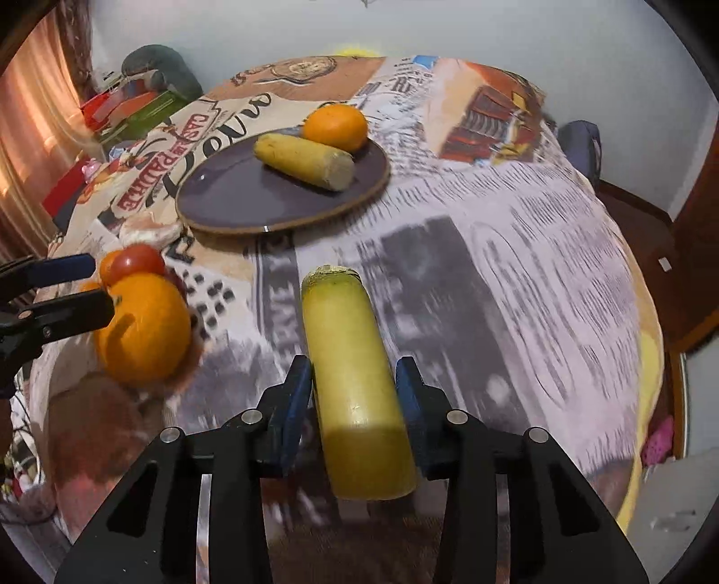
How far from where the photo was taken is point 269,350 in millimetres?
147

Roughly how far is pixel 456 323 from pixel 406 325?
2.9 centimetres

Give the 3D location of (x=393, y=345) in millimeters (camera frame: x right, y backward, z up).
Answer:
(22, -145, -25)

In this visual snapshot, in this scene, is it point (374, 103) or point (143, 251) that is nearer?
point (143, 251)

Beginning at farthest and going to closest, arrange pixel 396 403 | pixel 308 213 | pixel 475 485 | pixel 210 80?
pixel 210 80 > pixel 308 213 > pixel 396 403 > pixel 475 485

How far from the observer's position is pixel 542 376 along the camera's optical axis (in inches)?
4.77

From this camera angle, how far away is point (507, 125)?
0.264 metres

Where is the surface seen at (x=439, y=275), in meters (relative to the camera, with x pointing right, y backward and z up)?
(0.054, -0.164, 0.013)

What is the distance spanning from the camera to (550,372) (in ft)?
0.399

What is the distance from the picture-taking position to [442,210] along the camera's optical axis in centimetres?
18.9

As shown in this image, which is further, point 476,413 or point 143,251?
point 143,251

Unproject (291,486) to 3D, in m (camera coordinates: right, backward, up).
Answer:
(-0.029, -0.109, -0.091)

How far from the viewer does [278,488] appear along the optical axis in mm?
108

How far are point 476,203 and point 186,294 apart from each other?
22.4 centimetres

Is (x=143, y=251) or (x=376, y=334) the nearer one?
(x=376, y=334)

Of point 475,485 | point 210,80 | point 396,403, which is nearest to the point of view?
point 475,485

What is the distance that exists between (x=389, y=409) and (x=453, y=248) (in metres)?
0.115

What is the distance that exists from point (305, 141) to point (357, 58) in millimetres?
440

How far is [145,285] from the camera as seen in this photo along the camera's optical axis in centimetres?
12.4

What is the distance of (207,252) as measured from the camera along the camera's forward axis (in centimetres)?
19.5

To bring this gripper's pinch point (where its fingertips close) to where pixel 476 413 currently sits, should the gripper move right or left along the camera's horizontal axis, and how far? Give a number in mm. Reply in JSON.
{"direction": "right", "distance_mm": 60}

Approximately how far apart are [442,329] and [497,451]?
0.289 ft

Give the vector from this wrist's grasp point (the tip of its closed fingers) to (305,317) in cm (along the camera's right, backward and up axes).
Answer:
(-2.4, -0.7, 2.7)

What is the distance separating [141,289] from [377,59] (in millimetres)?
590

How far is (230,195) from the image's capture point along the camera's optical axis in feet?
0.741

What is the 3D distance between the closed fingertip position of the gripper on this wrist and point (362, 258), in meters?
0.078

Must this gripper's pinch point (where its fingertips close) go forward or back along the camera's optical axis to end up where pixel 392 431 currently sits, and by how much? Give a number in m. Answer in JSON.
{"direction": "back", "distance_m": 0.033}
